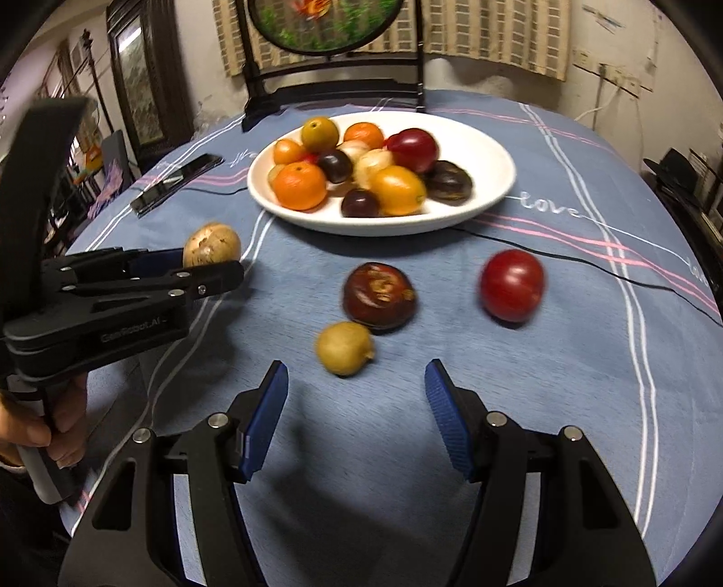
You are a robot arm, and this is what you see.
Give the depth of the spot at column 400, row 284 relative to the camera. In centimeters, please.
15
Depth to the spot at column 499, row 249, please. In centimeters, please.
18
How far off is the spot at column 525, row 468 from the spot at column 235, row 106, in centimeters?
164
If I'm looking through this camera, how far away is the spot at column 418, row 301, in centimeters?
16
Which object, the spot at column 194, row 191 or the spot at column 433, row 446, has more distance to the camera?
spot at column 194, row 191
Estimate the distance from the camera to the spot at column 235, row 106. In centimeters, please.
111
